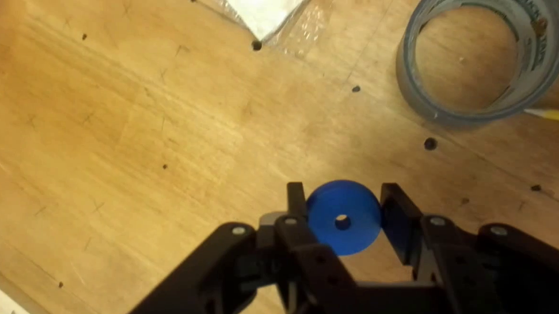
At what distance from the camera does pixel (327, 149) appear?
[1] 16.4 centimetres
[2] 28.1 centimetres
[2]
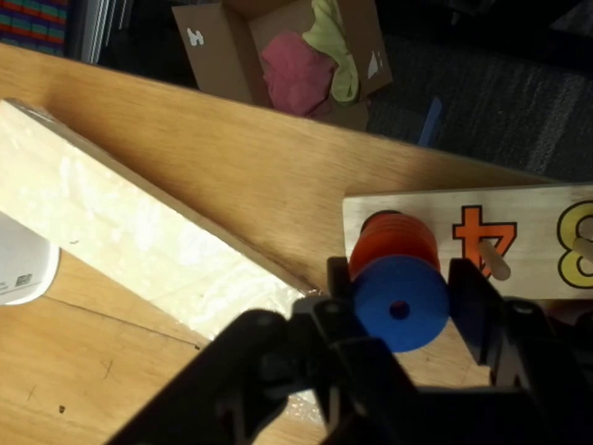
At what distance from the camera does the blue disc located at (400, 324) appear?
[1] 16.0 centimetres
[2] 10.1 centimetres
[1]
